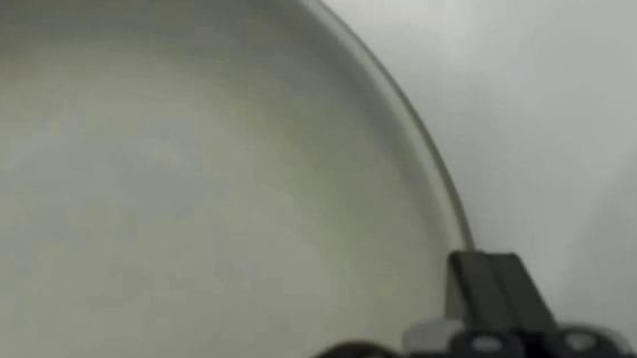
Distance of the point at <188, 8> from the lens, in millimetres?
It's 216 mm away.
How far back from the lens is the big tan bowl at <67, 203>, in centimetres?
23.7 cm, roughly.
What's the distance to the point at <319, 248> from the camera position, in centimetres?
I'd say 22.1 cm.
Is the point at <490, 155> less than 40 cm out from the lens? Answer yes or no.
Yes.
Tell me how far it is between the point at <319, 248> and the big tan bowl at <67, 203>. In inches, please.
About 2.9 in.
